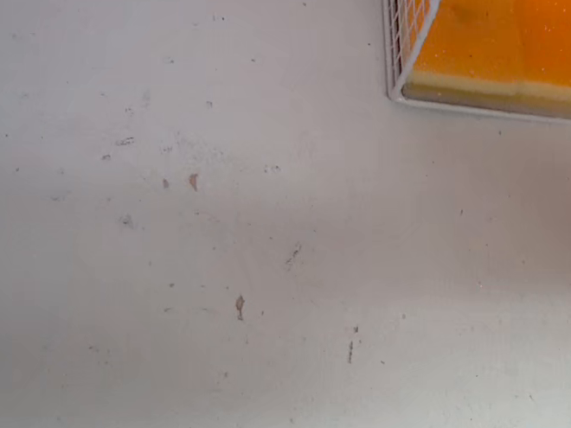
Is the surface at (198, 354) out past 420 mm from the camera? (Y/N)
N
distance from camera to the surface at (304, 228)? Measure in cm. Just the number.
31.0
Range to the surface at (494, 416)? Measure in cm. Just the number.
28.1
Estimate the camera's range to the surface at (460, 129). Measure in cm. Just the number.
33.8
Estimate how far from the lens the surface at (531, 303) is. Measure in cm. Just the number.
30.3
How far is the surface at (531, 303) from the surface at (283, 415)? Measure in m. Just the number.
0.145
